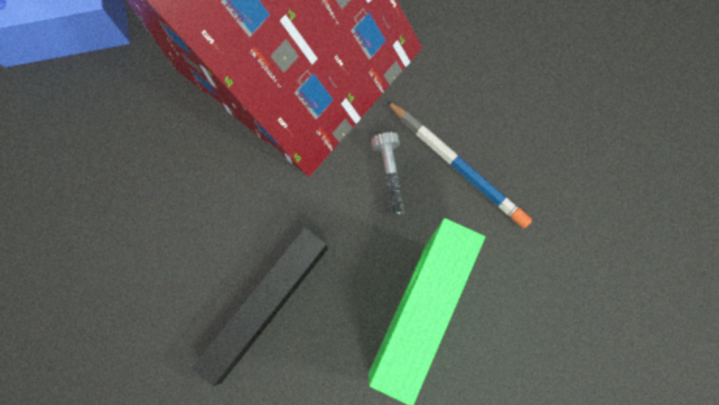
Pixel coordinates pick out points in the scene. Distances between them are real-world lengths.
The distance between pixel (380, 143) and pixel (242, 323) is 149 millimetres.
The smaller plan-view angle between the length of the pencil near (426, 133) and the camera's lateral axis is 43°.
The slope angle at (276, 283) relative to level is 0°.
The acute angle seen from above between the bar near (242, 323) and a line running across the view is 52°.
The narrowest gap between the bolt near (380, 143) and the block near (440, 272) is 25 millimetres.
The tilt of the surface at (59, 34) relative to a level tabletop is 90°.
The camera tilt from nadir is 13°.
